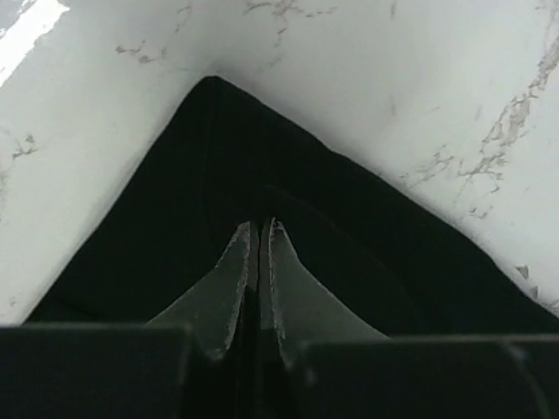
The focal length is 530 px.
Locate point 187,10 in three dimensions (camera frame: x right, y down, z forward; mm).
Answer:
(-38, -81, 208)

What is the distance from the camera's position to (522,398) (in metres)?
0.033

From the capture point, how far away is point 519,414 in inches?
1.26

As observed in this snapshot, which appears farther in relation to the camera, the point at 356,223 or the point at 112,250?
the point at 356,223

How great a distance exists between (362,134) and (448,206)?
0.069 metres

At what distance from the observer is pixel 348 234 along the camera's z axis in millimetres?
267

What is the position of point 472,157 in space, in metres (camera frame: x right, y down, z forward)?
(0.102, -0.028, 0.281)

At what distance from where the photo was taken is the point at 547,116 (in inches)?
11.26

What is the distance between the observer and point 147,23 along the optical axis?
20.5 centimetres

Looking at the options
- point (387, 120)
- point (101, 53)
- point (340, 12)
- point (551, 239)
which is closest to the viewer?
point (101, 53)

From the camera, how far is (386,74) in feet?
0.810

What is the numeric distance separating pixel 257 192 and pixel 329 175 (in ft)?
0.121

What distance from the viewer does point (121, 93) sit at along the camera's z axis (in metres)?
0.213

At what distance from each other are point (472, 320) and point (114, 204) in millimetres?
211

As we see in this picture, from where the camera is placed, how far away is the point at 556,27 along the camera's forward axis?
0.873 ft

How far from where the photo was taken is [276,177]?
0.800ft

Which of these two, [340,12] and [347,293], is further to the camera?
[347,293]

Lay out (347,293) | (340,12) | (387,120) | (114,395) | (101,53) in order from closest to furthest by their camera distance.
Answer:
(114,395) < (101,53) < (340,12) < (387,120) < (347,293)

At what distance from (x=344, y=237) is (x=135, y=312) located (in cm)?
10.7

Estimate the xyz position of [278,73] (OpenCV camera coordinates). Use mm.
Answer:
(0, -61, 230)

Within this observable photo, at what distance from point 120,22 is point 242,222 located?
0.102 meters

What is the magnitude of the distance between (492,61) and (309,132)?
0.102 metres

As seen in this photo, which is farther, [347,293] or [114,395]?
[347,293]
